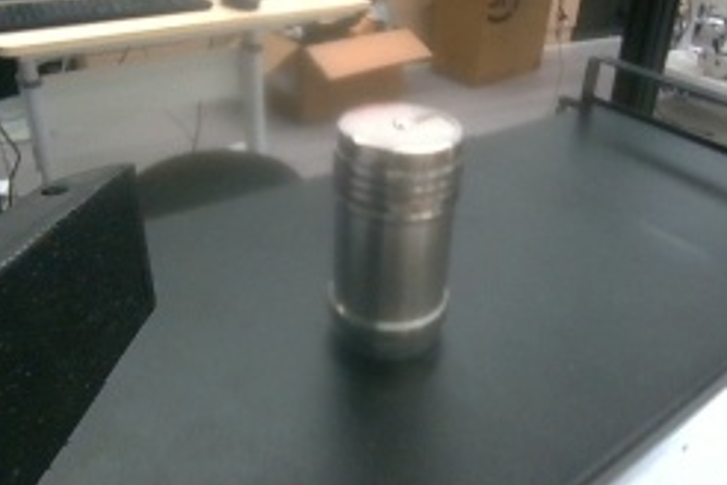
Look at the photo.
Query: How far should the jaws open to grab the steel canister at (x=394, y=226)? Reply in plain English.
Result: My estimate is 37 mm.
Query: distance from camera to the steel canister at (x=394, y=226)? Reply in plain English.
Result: It's 196 mm away.
